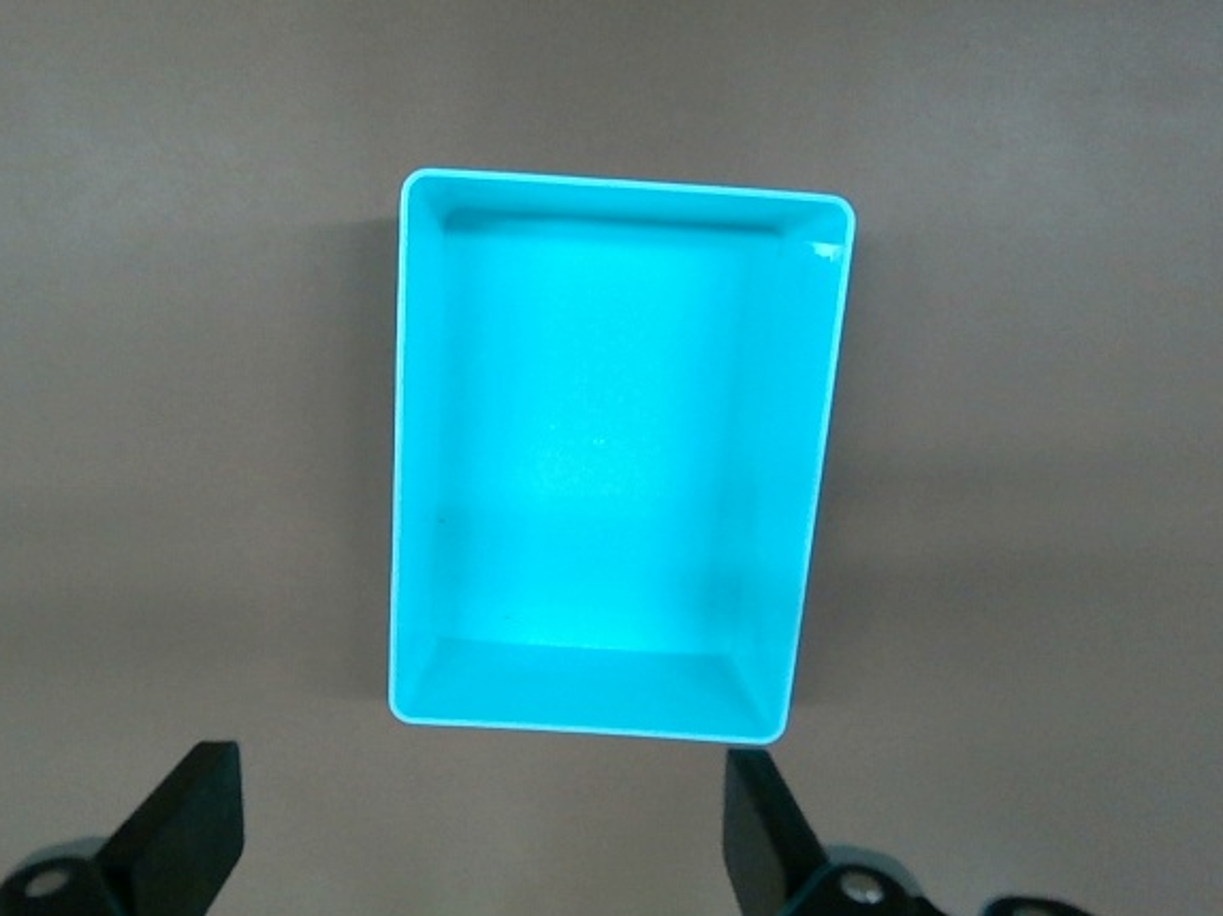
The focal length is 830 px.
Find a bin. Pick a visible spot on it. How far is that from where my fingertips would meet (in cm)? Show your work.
Where the fingertips would meet: pixel (491, 765), depth ≈ 16.4 cm
Bin: pixel (404, 462), depth ≈ 46.5 cm
Forward = object depth − fingertip depth = 46.5 − 16.4 = 30.1 cm
Right of the fingertips ≈ -6.8 cm
Down from the fingertips ≈ -6.1 cm
Total distance = √(forward² + right² + down²) = √(30.1² + (-6.8)² + (-6.1)²) = 31.5 cm
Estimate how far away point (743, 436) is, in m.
0.544
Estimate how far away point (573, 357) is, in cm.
53.8
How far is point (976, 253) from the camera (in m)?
0.523
